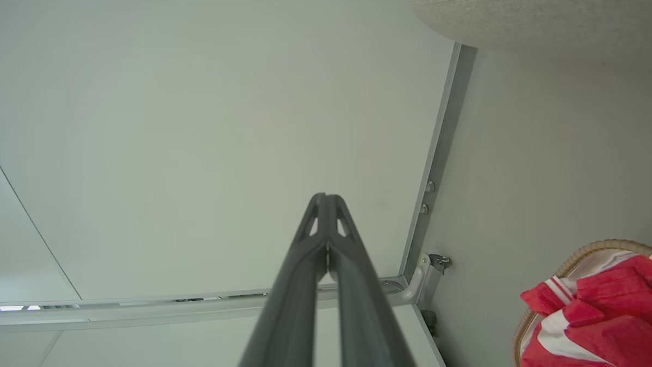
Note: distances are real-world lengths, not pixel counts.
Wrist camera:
> Please give distance of the spot at 577,180 from the spot at 51,170. A rough figure will do.
roughly 1.14 meters
> Please give distance of the spot at 303,13 from the spot at 118,357. A rough figure will do.
roughly 1.03 meters
> Please give distance of the spot at 439,117 from the spot at 237,151. A rough figure will do.
roughly 0.55 meters
> Tell me: the spot at 237,151 or the spot at 577,180, which is nearer the camera?
the spot at 577,180
> Depth to the spot at 439,117, please. A rough figure will do.
roughly 0.74 meters
> depth of the spot at 51,170
A rough figure will do.
roughly 0.63 meters
> Depth comparison between the spot at 118,357 and the spot at 148,19: which is farther?
the spot at 118,357
